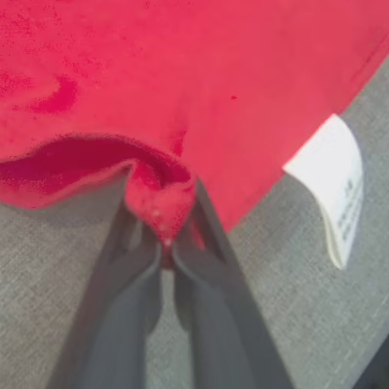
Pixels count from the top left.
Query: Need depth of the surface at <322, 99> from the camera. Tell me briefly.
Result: That's 6.6 inches.
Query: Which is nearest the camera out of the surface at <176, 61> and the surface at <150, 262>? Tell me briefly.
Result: Should be the surface at <150, 262>.
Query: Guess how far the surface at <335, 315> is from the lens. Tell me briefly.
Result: I'd say 6.7 inches.
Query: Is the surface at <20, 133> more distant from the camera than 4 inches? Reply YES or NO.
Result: YES
